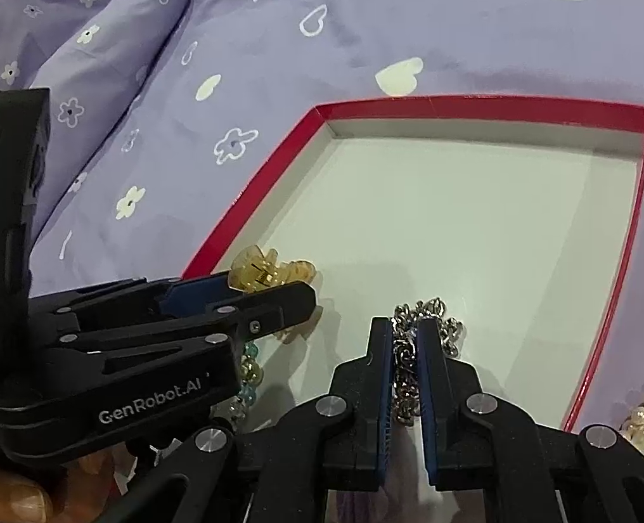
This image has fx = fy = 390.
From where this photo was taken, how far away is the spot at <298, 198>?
24.6 cm.
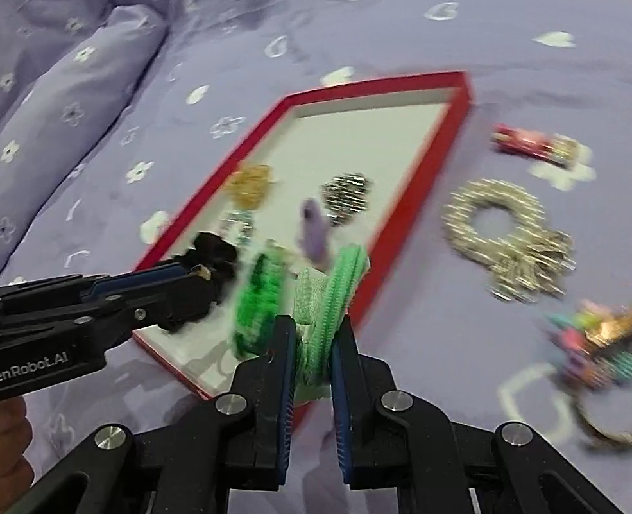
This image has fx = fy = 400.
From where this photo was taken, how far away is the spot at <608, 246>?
17.0 cm.
